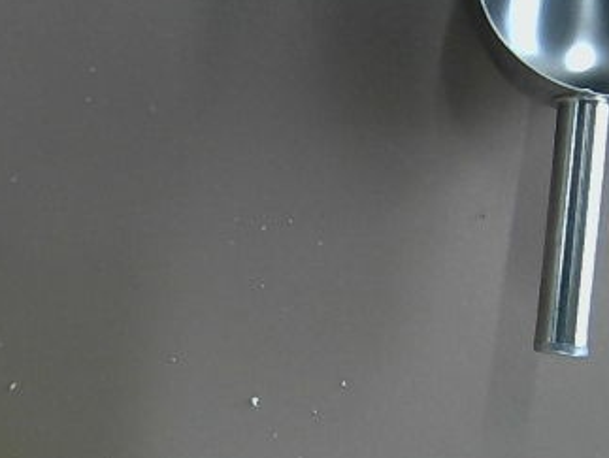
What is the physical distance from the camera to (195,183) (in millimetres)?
356

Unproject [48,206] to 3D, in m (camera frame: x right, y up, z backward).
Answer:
(-0.104, 0.009, -0.351)

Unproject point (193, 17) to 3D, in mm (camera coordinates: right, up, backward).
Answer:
(-46, 86, -357)

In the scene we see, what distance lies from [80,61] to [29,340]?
0.378ft

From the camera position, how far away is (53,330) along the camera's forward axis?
350 millimetres

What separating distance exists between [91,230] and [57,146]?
0.122 feet

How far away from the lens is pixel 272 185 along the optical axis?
0.358 m

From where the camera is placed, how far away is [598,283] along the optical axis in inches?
14.51

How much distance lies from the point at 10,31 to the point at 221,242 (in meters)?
0.121

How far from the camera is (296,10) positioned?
0.360 m

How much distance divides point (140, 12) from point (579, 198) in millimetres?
187

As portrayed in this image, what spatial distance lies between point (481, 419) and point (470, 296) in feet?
0.168

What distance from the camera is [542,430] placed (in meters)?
0.366

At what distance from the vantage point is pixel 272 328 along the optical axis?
0.357 m

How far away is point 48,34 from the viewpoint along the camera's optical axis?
1.156 feet

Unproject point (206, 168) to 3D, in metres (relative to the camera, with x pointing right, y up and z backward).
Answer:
(-0.040, 0.025, -0.356)

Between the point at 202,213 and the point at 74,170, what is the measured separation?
0.180 ft

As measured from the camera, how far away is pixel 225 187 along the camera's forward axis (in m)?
0.357
